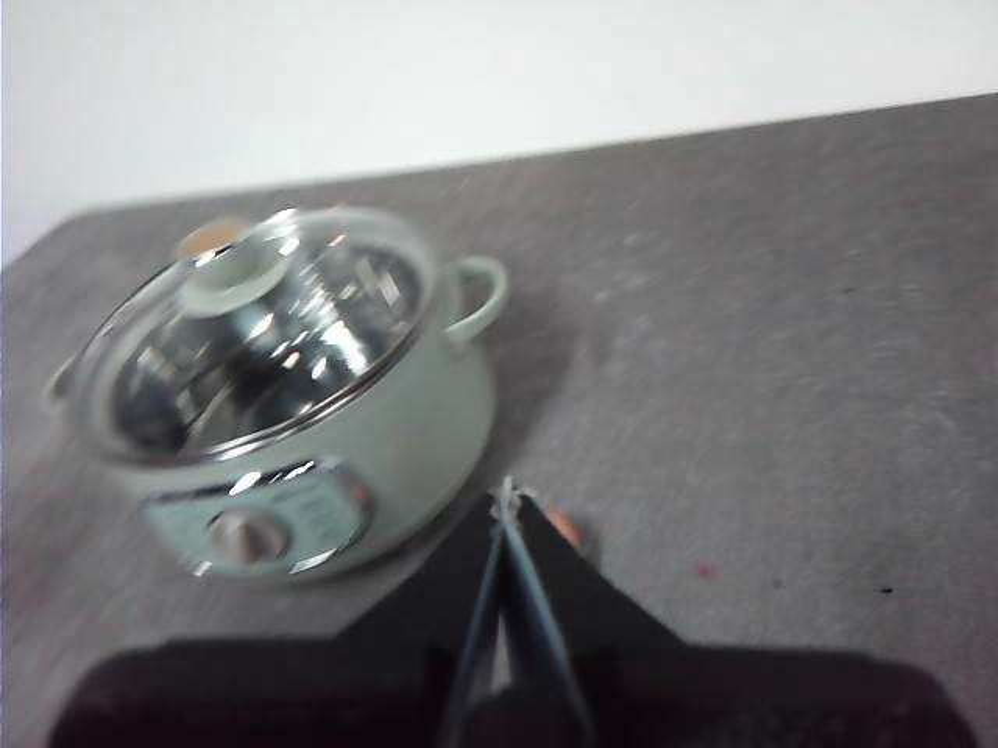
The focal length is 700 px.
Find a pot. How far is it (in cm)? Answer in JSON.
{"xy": [314, 452], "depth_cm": 35.7}
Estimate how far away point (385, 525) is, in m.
0.402
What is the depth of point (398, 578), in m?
0.431
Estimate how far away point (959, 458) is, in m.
0.395
